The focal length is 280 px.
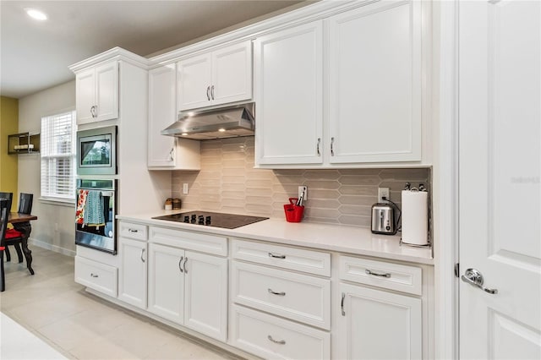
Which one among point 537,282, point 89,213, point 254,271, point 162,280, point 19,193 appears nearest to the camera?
point 537,282

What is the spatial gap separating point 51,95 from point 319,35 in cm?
492

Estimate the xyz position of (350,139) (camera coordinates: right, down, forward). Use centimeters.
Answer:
(52, -26, 180)

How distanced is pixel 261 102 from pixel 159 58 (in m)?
1.33

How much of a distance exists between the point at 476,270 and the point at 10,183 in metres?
7.12

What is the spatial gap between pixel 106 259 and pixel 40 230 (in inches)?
131

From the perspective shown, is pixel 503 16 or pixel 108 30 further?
pixel 108 30

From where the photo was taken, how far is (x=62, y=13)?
256 cm

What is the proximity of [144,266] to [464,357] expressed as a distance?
7.50ft

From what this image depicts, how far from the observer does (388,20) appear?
1.66 m

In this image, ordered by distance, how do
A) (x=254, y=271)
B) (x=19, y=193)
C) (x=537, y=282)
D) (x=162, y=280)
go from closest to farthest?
(x=537, y=282) < (x=254, y=271) < (x=162, y=280) < (x=19, y=193)

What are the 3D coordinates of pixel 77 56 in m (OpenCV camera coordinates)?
(-2.46, -1.58, 3.50)

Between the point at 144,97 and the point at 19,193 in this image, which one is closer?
the point at 144,97

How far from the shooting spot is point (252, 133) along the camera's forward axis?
94.7 inches

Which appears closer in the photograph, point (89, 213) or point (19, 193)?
point (89, 213)

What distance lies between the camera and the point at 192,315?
2109 millimetres

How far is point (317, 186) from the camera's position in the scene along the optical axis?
228 cm

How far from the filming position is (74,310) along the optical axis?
2639 mm

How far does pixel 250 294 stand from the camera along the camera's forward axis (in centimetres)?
184

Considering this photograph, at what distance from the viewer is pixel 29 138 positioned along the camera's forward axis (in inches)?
195

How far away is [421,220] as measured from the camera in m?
1.53

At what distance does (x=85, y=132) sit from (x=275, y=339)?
273 centimetres

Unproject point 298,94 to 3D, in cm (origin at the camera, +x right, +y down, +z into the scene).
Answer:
(20, -61, 197)
